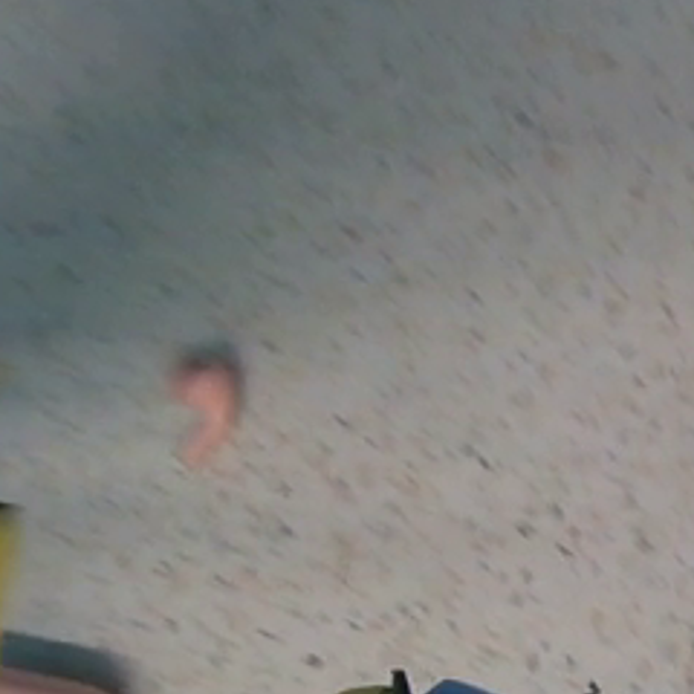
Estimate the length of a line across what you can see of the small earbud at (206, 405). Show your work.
Real size ~ 3.2 cm
Opposite edges: (206, 354), (206, 461)
Apparent size = 461 - 354 = 107 px
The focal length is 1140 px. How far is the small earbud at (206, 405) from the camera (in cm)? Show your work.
Depth = focal length * real size / apparent size = 1140 * 3.2 / 107 = 34.1 cm
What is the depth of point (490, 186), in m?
0.319
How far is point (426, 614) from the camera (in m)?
0.307
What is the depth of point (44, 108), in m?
0.370
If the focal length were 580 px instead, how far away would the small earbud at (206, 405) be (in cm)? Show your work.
Depth = focal length * real size / apparent size = 580 * 3.2 / 107 = 17.3 cm
